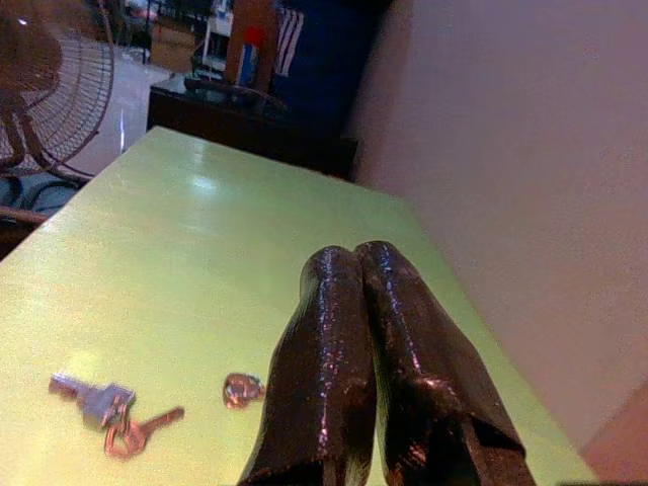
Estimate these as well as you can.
Point column 596, row 180 — depth?
a: 219 mm
b: 376 mm
b: 376 mm
please estimate depth for point column 249, row 406
a: 51 mm
b: 156 mm
c: 89 mm
d: 270 mm
d: 270 mm
What's the length of the vector from point column 574, row 221 to point column 131, row 292?
a: 277 mm
b: 408 mm
b: 408 mm
i need the depth for point column 623, row 26
a: 256 mm
b: 168 mm
c: 391 mm
c: 391 mm
does point column 622, row 59 sit further than 600 mm away from the lens
a: No
b: Yes
a: No
Could you estimate how far point column 131, row 292 is from the camera?
a: 331 mm
b: 559 mm
a: 331 mm
In this picture, how far from the camera is point column 574, row 221?
a: 698 mm
b: 217 mm
c: 121 mm
d: 389 mm
d: 389 mm
